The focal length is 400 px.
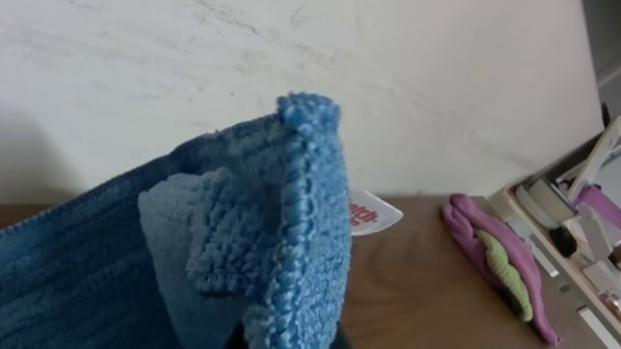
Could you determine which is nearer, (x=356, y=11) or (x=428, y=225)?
(x=356, y=11)

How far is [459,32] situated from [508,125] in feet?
1.46

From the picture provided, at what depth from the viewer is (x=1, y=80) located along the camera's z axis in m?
0.21

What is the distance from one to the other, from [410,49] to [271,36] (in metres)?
0.17

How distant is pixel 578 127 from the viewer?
1197 millimetres

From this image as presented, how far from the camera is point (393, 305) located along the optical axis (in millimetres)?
452

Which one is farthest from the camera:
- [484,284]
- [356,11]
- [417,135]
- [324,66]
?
[484,284]

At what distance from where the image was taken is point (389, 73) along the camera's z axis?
419 millimetres

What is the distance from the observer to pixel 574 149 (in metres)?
1.50

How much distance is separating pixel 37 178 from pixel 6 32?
0.12 metres

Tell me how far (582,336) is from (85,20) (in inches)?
43.11

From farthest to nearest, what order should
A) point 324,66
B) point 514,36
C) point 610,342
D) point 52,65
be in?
point 610,342, point 514,36, point 324,66, point 52,65

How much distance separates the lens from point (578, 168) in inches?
61.62

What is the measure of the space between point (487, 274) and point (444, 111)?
1.023ft

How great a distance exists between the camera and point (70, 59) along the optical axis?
223 mm

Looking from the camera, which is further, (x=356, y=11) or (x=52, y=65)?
(x=356, y=11)

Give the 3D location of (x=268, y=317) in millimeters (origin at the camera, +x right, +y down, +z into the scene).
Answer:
(-7, 23, 65)

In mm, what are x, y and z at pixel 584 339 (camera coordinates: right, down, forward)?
(596, 360, 901)

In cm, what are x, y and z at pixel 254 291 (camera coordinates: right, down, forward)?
(-1.1, 2.3, 7.6)

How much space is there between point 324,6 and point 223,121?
0.405 ft

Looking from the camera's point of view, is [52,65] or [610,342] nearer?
[52,65]

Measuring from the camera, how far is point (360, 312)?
399mm

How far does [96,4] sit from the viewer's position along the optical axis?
0.21 metres
